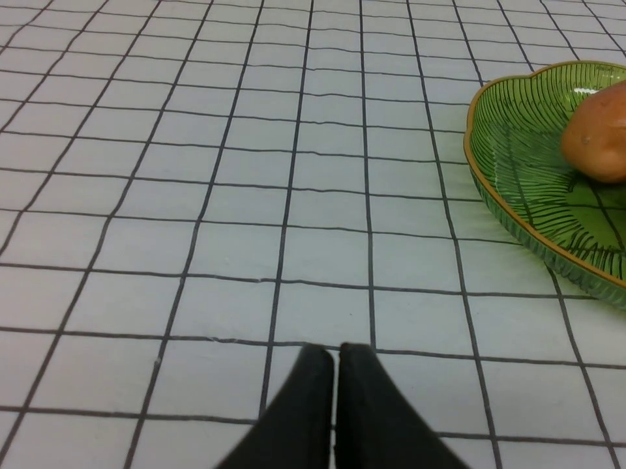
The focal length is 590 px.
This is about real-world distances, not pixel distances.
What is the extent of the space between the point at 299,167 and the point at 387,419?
0.301 metres

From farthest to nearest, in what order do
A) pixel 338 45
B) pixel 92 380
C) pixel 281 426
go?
1. pixel 338 45
2. pixel 92 380
3. pixel 281 426

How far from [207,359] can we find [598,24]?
1.623ft

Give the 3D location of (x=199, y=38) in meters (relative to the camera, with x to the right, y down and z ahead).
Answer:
(-0.096, -0.167, 0.506)

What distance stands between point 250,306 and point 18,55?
0.312m

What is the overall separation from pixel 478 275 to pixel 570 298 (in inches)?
1.93

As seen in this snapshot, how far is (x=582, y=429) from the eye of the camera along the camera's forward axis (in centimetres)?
25.1

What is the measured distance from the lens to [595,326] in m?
0.295

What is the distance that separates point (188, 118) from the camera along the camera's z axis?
1.346ft

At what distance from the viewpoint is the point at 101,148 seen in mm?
376

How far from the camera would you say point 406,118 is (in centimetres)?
43.1

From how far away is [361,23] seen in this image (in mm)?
550

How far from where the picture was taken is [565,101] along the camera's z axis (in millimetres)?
408

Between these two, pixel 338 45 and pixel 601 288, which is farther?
pixel 338 45

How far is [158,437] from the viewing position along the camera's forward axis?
0.233 m

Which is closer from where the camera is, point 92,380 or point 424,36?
point 92,380

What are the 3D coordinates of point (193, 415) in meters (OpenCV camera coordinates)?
(-0.049, 0.074, 0.242)

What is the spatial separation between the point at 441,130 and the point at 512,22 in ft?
0.644

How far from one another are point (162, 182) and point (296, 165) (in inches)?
3.30

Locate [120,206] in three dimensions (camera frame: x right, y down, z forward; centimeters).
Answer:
(-10.8, -1.6, 33.5)

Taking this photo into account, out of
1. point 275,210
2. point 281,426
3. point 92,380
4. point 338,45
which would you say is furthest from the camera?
point 338,45

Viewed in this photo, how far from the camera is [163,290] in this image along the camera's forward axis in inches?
11.45

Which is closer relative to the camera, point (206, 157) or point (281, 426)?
point (281, 426)
